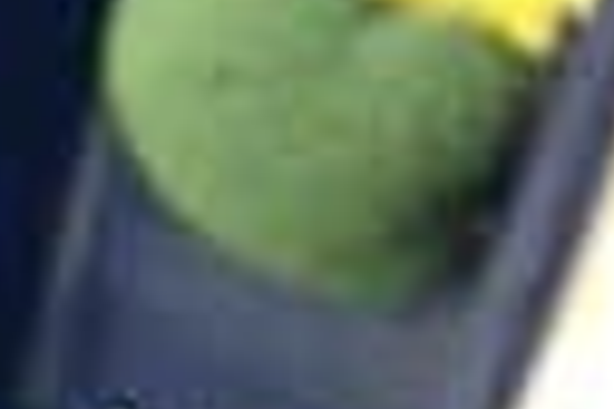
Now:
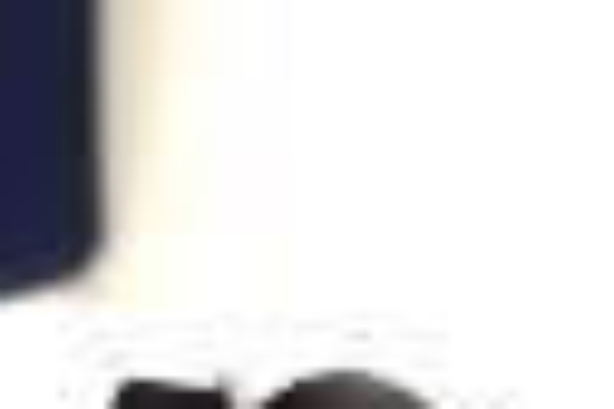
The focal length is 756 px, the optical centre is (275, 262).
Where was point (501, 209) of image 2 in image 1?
out of view
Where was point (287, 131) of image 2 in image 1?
out of view
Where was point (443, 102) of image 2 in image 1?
out of view
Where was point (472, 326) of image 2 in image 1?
out of view
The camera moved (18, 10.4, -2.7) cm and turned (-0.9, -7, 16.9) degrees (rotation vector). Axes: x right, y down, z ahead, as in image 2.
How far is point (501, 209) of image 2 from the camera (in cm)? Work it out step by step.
Same point in image 1: out of view, so can't triangulate
Estimated depth: about 20.0 cm
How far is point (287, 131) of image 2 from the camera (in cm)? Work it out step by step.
Same point in image 1: out of view, so can't triangulate
Estimated depth: about 23.5 cm
